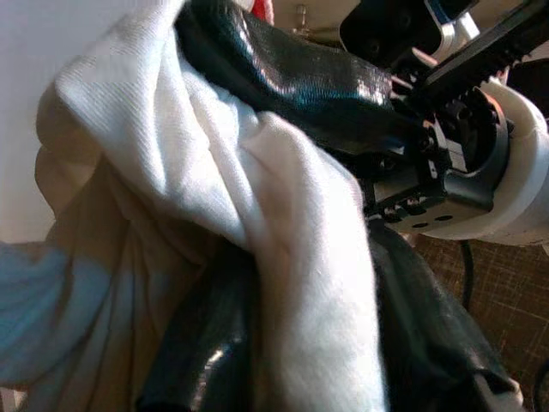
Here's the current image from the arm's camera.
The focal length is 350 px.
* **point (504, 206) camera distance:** 12.2 cm.
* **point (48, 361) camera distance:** 8.5 cm.
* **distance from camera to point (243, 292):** 6.3 cm.
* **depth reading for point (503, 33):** 8.8 cm.
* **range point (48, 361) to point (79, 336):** 0.9 cm.
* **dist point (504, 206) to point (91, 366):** 13.7 cm.
